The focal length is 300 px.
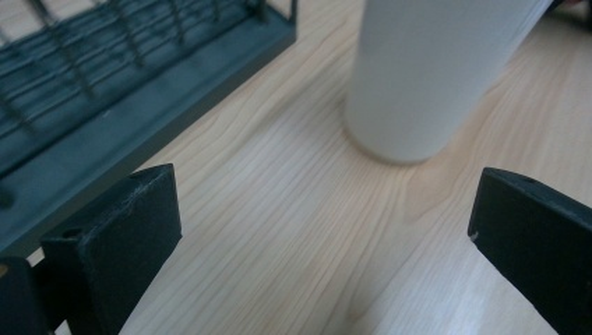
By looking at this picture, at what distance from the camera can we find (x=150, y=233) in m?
0.072

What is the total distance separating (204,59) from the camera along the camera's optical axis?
0.199m

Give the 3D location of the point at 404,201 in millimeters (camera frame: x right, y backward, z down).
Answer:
(59, -167, 19)

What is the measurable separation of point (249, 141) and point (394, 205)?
93 millimetres

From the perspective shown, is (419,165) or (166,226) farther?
(419,165)

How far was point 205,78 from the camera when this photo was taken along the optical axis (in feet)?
0.631

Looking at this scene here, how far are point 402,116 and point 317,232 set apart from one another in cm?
7.2

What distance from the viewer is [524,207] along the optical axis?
0.072 meters

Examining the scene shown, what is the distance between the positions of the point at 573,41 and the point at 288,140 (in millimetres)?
275

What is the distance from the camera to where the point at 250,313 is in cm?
13.3

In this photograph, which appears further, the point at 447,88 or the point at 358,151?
the point at 358,151

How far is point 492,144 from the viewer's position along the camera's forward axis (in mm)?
192

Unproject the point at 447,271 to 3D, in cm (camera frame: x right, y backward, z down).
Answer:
(7.3, -14.5, 5.0)

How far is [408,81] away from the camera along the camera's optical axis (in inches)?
5.26

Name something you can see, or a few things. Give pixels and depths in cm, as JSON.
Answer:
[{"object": "cup", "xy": [432, 77], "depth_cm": 12.8}, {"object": "basket", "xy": [119, 105], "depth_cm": 17.2}]

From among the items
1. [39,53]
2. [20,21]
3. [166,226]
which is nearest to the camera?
[166,226]

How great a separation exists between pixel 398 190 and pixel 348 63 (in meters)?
0.117

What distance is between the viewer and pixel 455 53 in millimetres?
117
